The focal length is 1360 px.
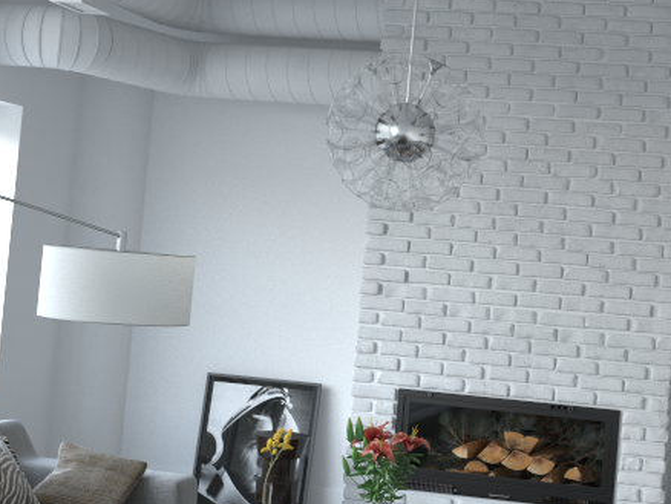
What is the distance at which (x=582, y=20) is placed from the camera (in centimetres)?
686

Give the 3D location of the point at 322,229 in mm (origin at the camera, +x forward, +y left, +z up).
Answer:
(7878, 71, 133)

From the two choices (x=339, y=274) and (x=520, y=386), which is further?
(x=339, y=274)

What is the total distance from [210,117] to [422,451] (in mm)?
2402

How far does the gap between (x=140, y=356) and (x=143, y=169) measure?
3.60ft

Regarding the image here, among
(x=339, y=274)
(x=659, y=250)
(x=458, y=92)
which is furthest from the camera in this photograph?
(x=339, y=274)

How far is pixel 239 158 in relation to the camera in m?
8.04

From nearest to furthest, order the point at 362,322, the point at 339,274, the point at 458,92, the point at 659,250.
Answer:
1. the point at 458,92
2. the point at 659,250
3. the point at 362,322
4. the point at 339,274

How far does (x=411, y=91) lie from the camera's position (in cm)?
481

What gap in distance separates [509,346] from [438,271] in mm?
538

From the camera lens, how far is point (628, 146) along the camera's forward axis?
6775mm

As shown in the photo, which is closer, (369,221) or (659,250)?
(659,250)

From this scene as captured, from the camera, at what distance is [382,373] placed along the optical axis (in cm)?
713

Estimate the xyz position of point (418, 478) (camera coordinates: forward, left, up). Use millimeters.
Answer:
(7059, -434, -1169)

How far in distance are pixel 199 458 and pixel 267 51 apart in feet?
7.70

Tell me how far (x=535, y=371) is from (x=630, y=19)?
1869 millimetres

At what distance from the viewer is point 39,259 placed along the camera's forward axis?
7762 mm

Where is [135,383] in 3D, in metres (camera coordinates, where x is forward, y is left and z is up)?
(8.20, 1.16, -0.77)

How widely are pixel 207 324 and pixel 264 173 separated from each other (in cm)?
93

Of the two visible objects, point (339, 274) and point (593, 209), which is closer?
point (593, 209)

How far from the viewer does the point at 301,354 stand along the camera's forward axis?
25.9 ft

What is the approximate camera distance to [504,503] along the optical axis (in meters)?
6.93

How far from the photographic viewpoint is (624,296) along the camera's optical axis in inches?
266
